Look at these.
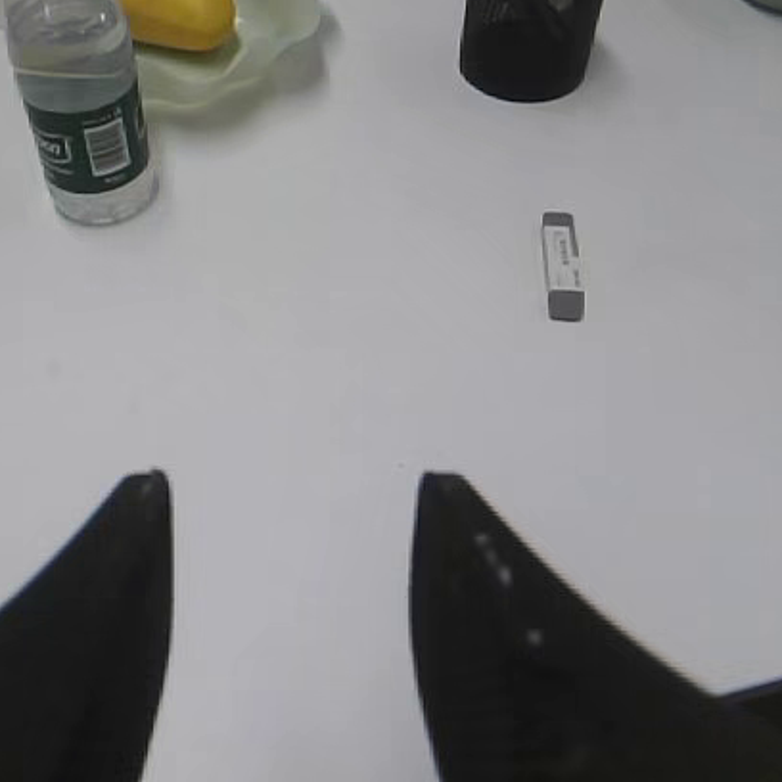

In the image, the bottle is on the left.
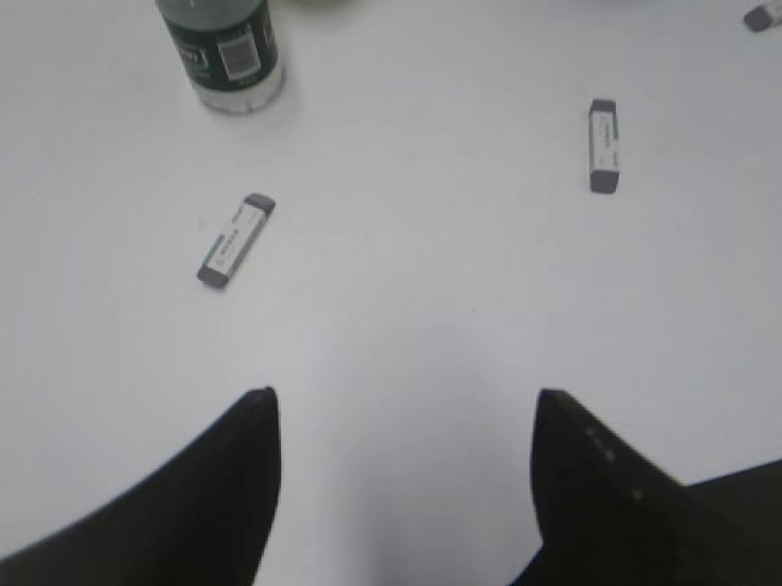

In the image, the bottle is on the left.
